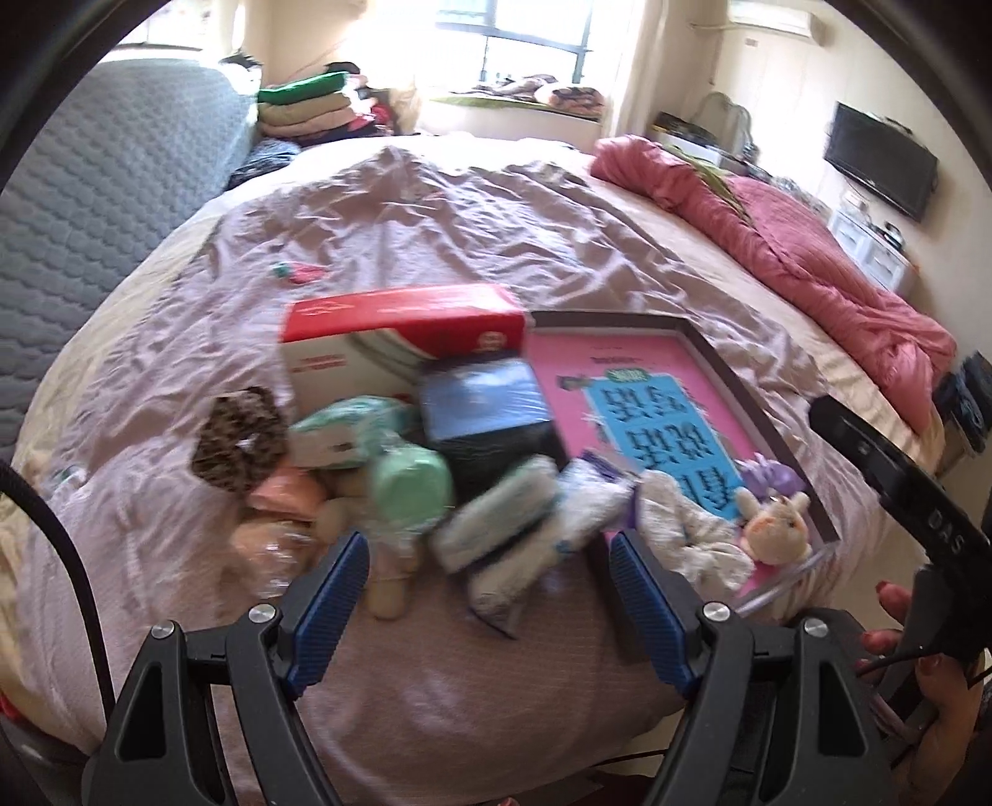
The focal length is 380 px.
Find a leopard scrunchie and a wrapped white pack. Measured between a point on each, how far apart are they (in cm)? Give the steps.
Leopard scrunchie: pixel (239, 437), depth ≈ 19.2 cm
Wrapped white pack: pixel (496, 527), depth ≈ 19.2 cm
Gap across the image ≈ 16.1 cm
Depth gap = 19.2 - 19.2 = 0.0 cm
Distance = sqrt(gap across the image^2 + depth gap^2) = sqrt(16.1^2 + 0.0^2) = 16.1 cm
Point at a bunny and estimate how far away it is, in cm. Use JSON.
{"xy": [778, 527], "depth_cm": 21.7}
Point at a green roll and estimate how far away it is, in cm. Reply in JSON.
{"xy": [412, 480], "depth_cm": 18.8}
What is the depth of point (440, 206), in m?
0.552
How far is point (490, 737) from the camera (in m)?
0.160
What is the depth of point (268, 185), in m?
0.730
